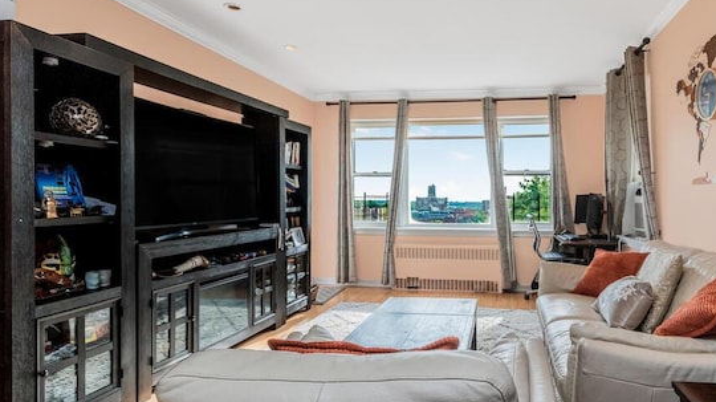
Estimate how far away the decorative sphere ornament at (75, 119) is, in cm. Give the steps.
Opposite edges: (48, 117), (102, 118)
Physical span ≈ 27.7 cm
Span in pixels = √((102 - 48)² + (118 - 117)²) = 54 px
Focal length ≈ 490 px
Depth = focal length × physical span / span in pixels = 490 × 27.7 / 54 = 251.4 cm
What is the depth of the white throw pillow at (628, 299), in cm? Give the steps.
Opposite edges: (595, 302), (653, 302)
Physical span ≈ 32.1 cm
Span in pixels = 653 - 595 = 58 px
Depth = focal length × physical span / span in pixels = 490 × 32.1 / 58 = 271.2 cm
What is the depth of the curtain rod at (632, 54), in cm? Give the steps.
Opposite edges: (650, 37), (616, 76)
Physical span ≈ 43.4 cm
Span in pixels = √((650 - 616)² + (76 - 37)²) = 52 px
Depth = focal length × physical span / span in pixels = 490 × 43.4 / 52 = 409.0 cm
